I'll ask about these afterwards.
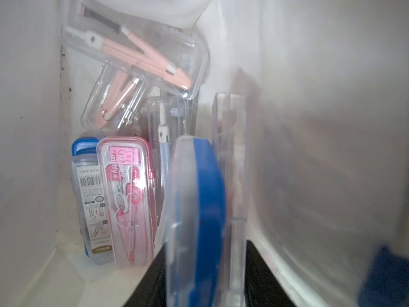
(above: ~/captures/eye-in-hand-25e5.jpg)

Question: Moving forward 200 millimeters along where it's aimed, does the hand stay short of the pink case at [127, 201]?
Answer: no

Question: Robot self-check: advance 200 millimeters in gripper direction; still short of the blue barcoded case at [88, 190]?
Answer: no

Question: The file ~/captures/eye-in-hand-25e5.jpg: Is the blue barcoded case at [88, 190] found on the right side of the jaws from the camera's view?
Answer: no

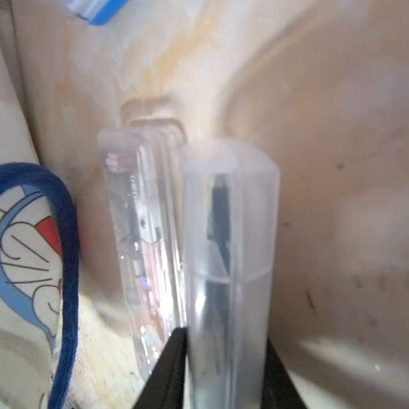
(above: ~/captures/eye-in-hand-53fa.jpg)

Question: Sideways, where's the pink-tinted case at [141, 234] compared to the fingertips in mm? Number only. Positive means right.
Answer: -34

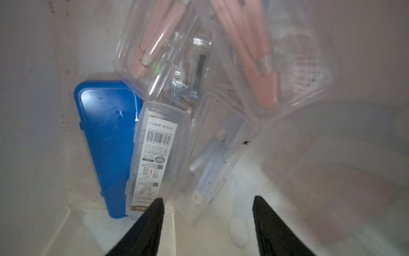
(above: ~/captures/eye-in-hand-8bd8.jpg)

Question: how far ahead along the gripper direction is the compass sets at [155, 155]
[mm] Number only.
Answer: 40

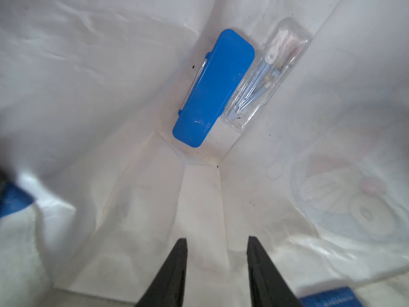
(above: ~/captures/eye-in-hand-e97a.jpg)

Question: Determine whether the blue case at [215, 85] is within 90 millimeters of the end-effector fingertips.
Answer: no

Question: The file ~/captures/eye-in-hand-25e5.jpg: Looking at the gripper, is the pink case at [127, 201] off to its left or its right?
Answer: left

